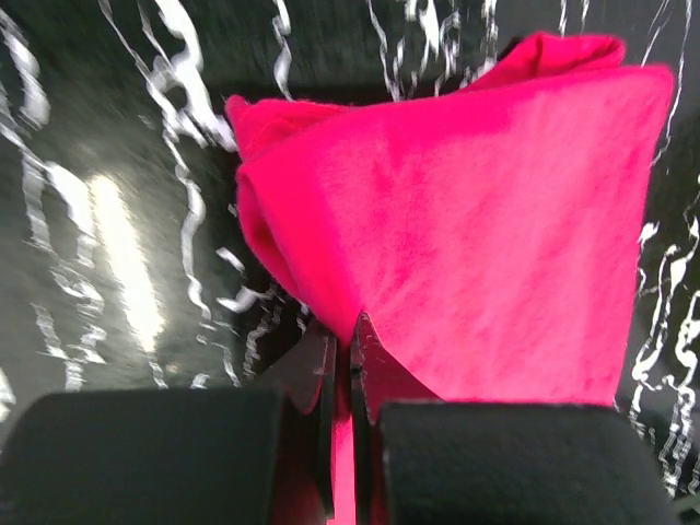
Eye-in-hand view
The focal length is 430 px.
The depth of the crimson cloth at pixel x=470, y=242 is 19.5cm.
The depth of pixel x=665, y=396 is 32.9cm.
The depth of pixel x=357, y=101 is 18.1cm.
